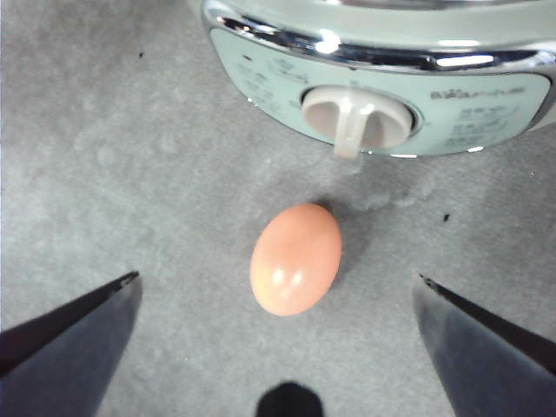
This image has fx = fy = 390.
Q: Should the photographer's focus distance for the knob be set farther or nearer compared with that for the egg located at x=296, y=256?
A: nearer
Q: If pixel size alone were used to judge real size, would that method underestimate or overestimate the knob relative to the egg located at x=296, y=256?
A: overestimate
